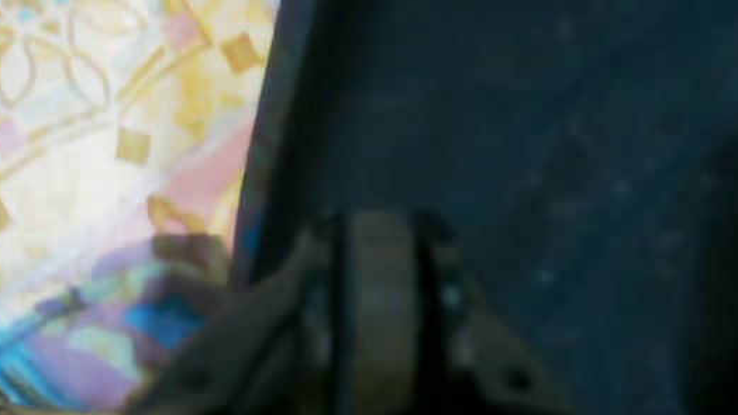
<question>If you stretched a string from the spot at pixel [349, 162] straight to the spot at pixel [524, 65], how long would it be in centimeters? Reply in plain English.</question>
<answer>Estimated: 4.8 centimeters.</answer>
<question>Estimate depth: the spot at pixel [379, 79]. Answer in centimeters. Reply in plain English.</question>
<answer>Close to 18.1 centimeters.</answer>
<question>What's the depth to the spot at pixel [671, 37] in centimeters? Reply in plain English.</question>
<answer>It's roughly 19.9 centimeters from the lens.</answer>
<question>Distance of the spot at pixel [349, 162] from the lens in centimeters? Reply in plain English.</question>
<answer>About 18.4 centimeters.</answer>
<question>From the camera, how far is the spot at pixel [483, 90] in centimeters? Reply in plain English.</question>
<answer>Estimated at 18.8 centimeters.</answer>
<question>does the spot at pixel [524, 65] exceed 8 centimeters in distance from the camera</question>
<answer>yep</answer>
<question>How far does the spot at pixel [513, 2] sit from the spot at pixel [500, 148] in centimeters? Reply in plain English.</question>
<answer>Estimated: 3.4 centimeters.</answer>
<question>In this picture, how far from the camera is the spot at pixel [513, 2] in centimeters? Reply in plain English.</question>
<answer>The camera is 18.5 centimeters from the spot at pixel [513, 2].</answer>
